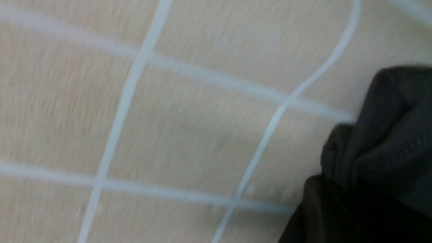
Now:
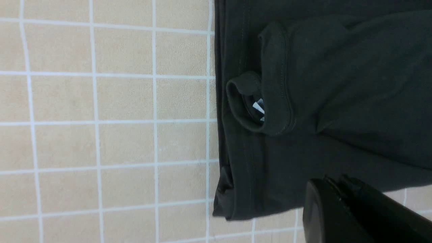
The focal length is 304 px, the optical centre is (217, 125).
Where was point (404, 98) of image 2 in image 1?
out of view
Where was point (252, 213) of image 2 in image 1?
out of view
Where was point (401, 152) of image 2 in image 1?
out of view
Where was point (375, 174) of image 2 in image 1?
out of view
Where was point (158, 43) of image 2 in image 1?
[134, 128]
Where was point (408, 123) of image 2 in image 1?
out of view
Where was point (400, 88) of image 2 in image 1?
out of view
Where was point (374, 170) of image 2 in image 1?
out of view
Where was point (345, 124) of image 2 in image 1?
out of view
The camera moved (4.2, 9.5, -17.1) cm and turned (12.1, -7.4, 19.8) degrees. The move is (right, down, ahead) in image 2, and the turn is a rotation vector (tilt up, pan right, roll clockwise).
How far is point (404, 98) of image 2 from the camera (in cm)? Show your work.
In image 1: out of view, so can't triangulate
Depth: about 28.8 cm
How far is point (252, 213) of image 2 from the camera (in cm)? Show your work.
In image 1: out of view, so can't triangulate
Depth: about 27.3 cm
